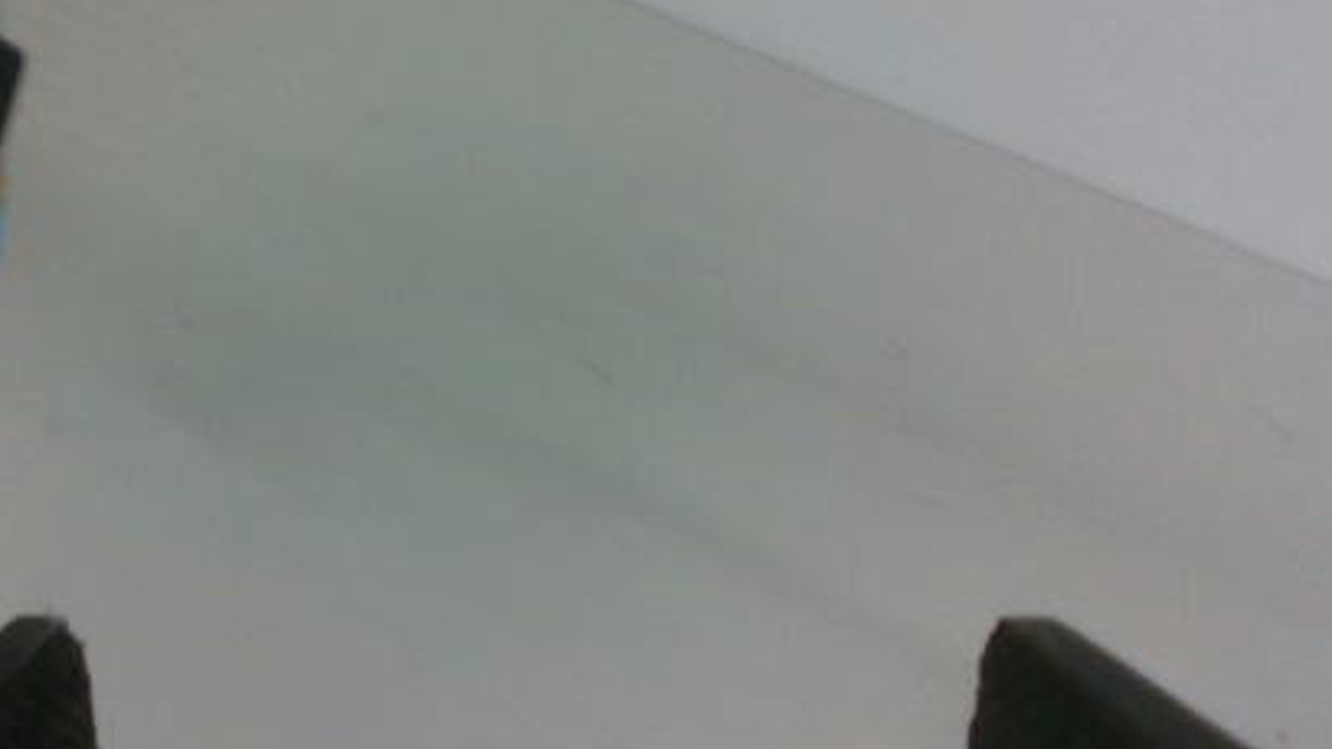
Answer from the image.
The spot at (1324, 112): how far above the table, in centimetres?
6.5 centimetres
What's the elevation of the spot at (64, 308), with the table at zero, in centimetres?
0.0 centimetres
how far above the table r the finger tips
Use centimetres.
26.6 centimetres
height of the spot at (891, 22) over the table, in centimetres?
3.7 centimetres
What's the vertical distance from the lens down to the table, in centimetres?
37.1 centimetres
